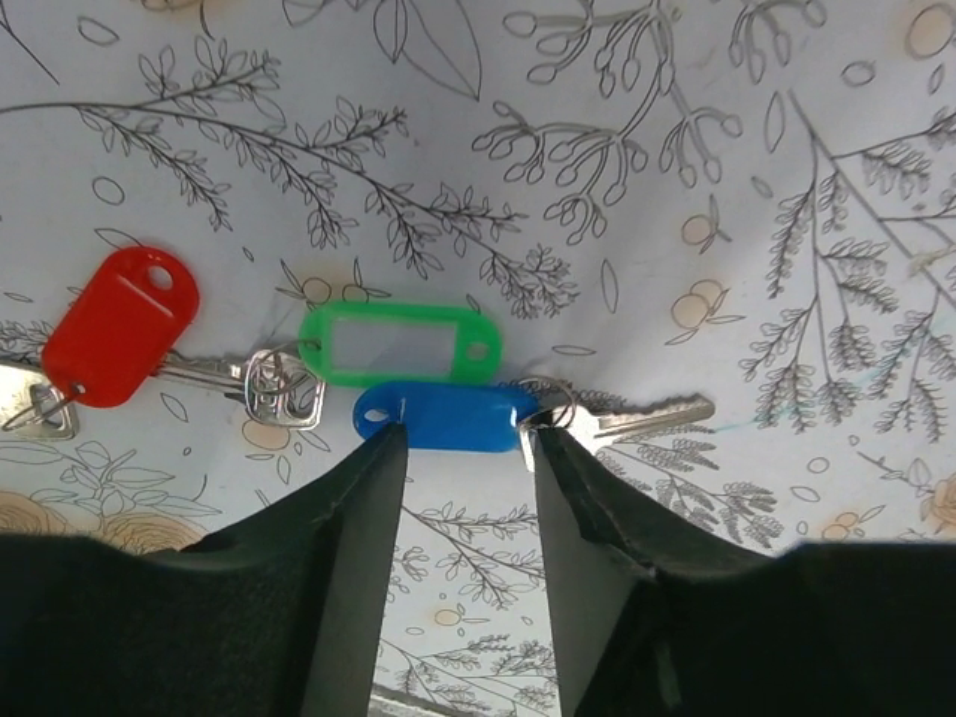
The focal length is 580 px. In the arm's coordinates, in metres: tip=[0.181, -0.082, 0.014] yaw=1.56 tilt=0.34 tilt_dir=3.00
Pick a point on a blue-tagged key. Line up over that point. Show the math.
Blue-tagged key: pixel (445, 417)
Going straight down, the gripper lands at: (466, 432)
Gap right in the image ≈ -0.005 m
Gap up in the image ≈ 0.005 m
Image right, in the arm's axes = (cos(yaw), sin(yaw)) = (cos(1.56), sin(1.56)) = (0.011, 1.000)
Image up, in the arm's axes = (-sin(yaw), cos(yaw)) = (-1.000, 0.011)
Move = gap right * image right + gap up * image up = -0.005 * (0.011, 1.000) + 0.005 * (-1.000, 0.011) = (-0.005, -0.005) m
Target = tip + move = (0.181, -0.082) + (-0.005, -0.005) = (0.176, -0.087) m
Length of the move = sqrt((-0.005)^2 + (-0.005)^2) = 0.007 m
Lined up to begin with (within 0.02 m)? 0.007 < 0.02, so yes
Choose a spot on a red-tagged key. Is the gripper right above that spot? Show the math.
Red-tagged key: pixel (138, 302)
Going straight down, the gripper lands at: (466, 432)
Gap right in the image ≈ -0.076 m
Gap up in the image ≈ 0.036 m
Image right, in the arm's axes = (cos(yaw), sin(yaw)) = (cos(1.56), sin(1.56)) = (0.011, 1.000)
Image up, in the arm's axes = (-sin(yaw), cos(yaw)) = (-1.000, 0.011)
Move = gap right * image right + gap up * image up = -0.076 * (0.011, 1.000) + 0.036 * (-1.000, 0.011) = (-0.037, -0.076) m
Target = tip + move = (0.181, -0.082) + (-0.037, -0.076) = (0.144, -0.158) m
Length of the move = sqrt((-0.037)^2 + (-0.076)^2) = 0.085 m
Lined up (within 0.02 m)? 0.085 >= 0.02, so no
